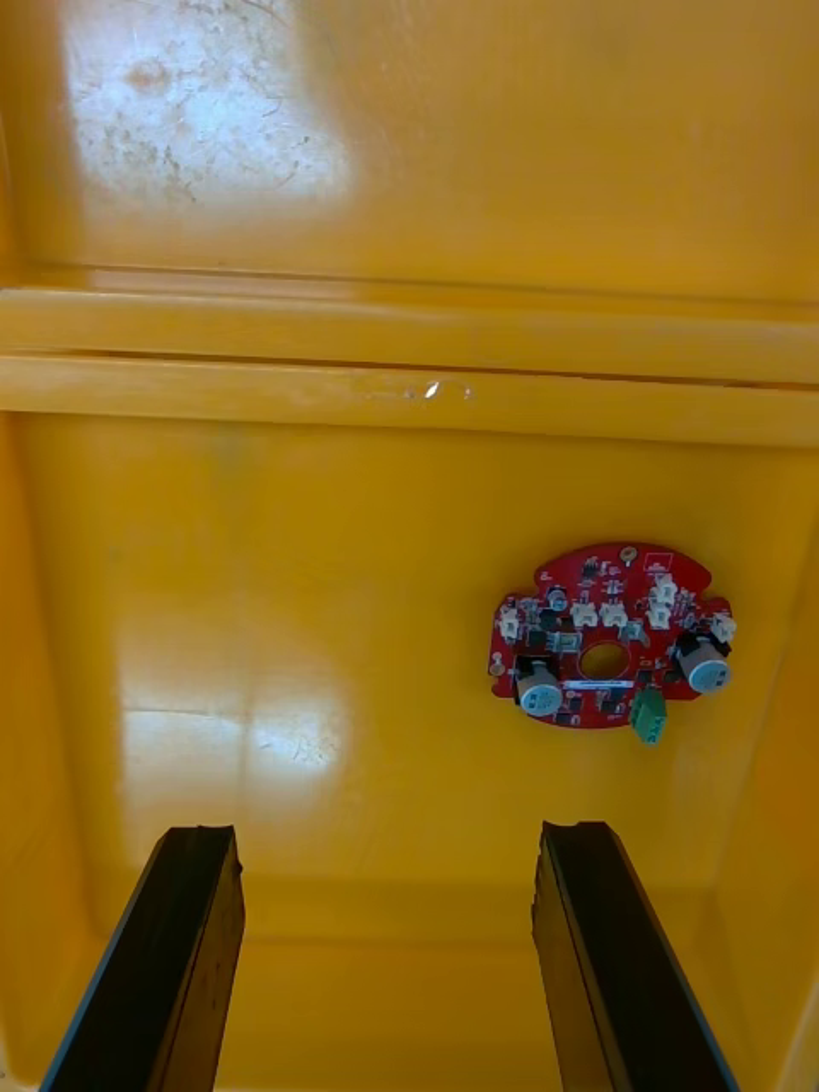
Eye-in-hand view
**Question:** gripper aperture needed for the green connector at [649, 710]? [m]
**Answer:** approximately 0.013 m

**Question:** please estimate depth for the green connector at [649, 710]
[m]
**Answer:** approximately 0.267 m

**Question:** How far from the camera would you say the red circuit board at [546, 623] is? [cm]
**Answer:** approximately 25.6 cm

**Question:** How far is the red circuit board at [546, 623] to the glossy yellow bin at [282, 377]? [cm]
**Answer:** approximately 14.2 cm

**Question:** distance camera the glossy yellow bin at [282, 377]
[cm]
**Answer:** approximately 17.3 cm

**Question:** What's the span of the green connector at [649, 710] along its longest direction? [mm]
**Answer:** approximately 21 mm

